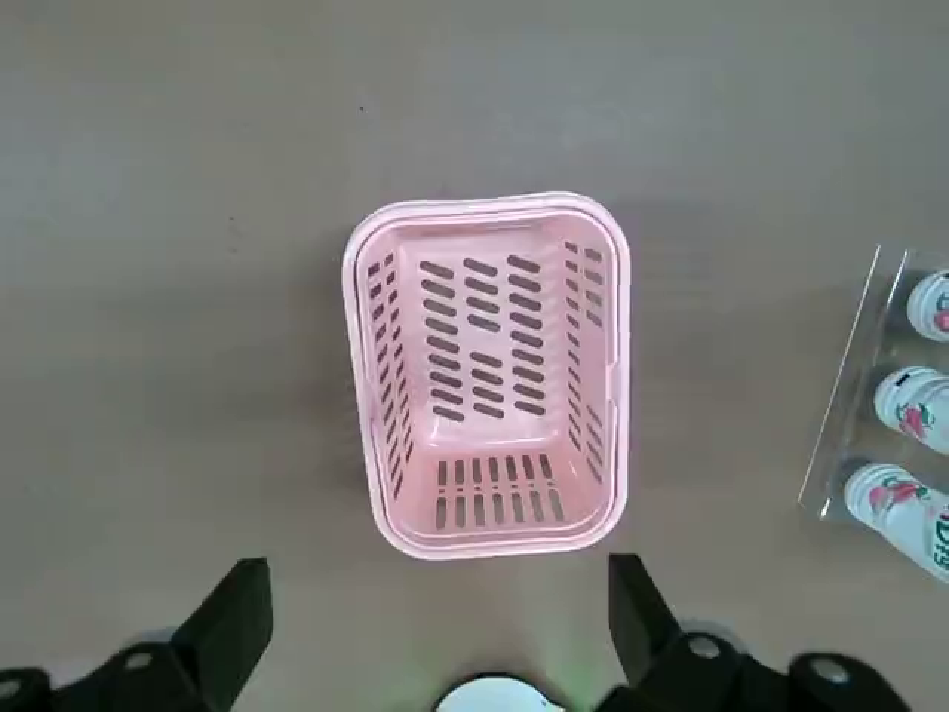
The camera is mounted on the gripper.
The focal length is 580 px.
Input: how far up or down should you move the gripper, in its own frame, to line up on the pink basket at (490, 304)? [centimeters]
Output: In the end effector frame, the vertical misalignment between the approach axis and the pink basket at (490, 304) is 6.0 cm up.
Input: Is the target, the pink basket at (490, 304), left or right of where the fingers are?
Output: Horizontally, the pink basket at (490, 304) is offset from the gripper to the right.
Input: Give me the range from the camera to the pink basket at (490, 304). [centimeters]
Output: The z-distance from the camera to the pink basket at (490, 304) is 55.6 cm.
